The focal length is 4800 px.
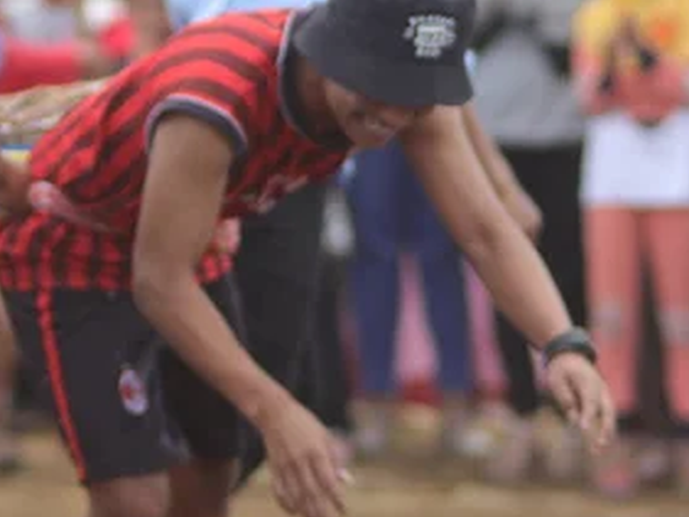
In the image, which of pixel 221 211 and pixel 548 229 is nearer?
pixel 221 211

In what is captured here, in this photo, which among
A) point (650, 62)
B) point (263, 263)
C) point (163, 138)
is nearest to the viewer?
point (163, 138)

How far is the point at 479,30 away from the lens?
16826 mm

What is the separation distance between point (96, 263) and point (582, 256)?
313 inches

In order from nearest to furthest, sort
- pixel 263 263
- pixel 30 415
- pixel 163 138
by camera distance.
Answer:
pixel 163 138, pixel 263 263, pixel 30 415

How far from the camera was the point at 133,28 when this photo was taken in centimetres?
1765

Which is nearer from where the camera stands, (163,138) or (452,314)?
(163,138)

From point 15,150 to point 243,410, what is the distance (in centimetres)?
203

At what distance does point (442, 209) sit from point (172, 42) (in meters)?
0.57

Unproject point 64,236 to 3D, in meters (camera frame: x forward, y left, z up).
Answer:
(9.07, 0.53, 0.04)

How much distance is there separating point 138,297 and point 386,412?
9591mm

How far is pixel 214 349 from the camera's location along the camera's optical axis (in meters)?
8.01

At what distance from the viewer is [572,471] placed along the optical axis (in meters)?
16.7

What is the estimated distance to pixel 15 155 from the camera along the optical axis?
31.5 ft

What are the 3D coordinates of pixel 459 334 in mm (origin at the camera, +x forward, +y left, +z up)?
(17355, -416, -275)

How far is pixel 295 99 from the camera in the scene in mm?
8330

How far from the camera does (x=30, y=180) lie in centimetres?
920

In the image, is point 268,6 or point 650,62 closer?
point 268,6

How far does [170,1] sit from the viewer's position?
10606 mm

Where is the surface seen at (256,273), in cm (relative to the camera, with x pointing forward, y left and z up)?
(993, 18, -3)

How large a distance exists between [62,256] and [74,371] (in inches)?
9.4

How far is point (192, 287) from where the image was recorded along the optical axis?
8100 mm

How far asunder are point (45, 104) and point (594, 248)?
6505 mm
